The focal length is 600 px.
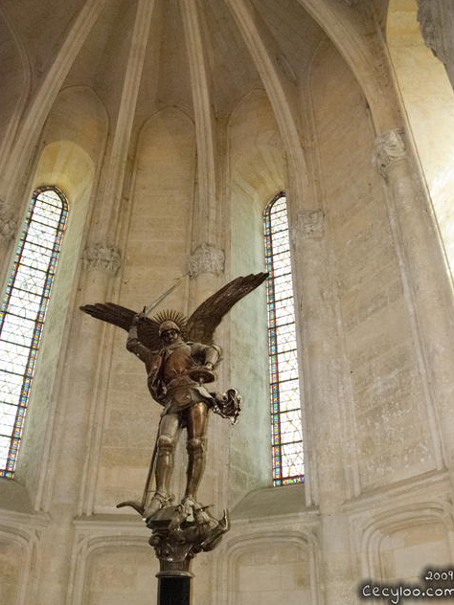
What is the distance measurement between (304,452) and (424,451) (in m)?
2.29

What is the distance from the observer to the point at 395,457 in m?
8.50

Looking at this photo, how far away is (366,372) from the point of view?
31.2 ft

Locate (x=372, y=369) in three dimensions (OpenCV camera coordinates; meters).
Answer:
(2.27, 1.06, 9.44)

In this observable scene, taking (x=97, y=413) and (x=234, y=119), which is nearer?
(x=97, y=413)

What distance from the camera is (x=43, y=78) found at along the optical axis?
13405 millimetres

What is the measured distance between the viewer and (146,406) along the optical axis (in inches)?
439

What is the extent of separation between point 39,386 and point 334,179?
7.04 metres

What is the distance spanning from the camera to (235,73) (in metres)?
14.9

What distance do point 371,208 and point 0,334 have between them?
7515mm

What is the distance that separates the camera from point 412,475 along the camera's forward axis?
8101 millimetres

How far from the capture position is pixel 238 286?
6683mm

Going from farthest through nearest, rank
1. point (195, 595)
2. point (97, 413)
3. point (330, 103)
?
point (330, 103)
point (97, 413)
point (195, 595)

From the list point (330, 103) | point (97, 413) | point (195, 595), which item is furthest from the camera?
point (330, 103)

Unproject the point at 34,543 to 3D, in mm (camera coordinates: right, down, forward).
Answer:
(-2977, 3716, 9315)

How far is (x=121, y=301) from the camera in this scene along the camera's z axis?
40.6 ft

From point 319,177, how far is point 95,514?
7.73 meters

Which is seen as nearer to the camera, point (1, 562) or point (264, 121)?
point (1, 562)

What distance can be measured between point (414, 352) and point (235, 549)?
419 cm

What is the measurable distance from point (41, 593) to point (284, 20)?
12.6 m

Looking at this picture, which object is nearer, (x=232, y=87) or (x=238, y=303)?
(x=238, y=303)

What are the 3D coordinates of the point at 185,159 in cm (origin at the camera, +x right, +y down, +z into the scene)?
(-102, -351, 1479)

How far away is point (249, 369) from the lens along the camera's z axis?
1167 centimetres
